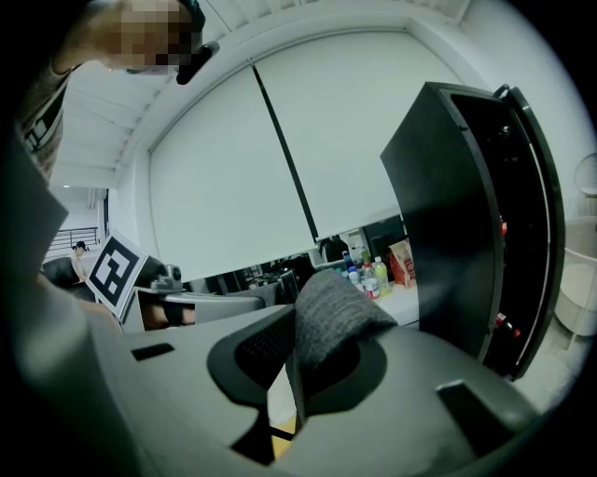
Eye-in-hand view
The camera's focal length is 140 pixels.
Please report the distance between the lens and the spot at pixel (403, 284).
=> 66.4 centimeters.
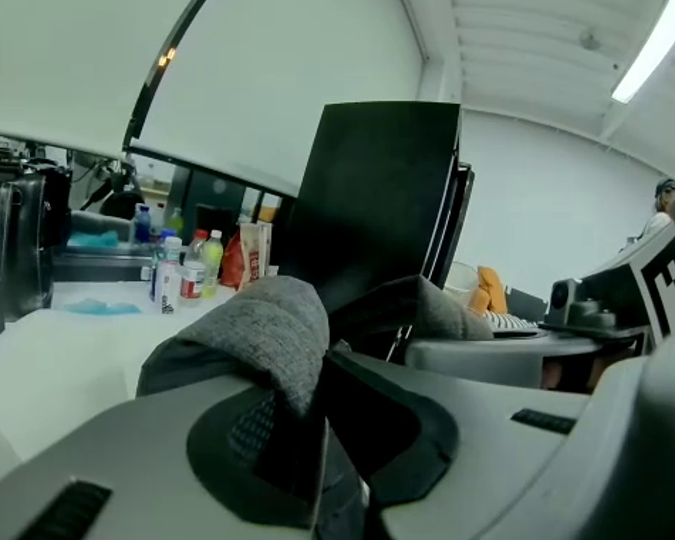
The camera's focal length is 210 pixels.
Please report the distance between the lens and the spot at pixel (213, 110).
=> 44.3 centimeters.
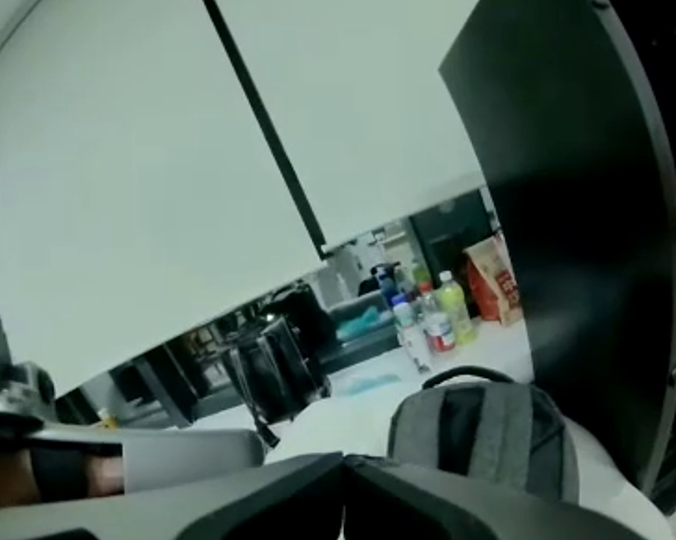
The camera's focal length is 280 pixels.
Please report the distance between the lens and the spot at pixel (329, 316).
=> 134.8 centimeters.
